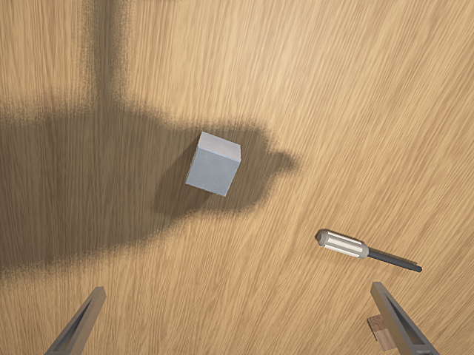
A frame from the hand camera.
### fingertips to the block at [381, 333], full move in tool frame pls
16 cm to the right / 21 cm down / 12 cm forward

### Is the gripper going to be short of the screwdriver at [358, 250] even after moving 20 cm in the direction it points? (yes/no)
no

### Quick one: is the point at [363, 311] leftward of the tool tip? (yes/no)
no

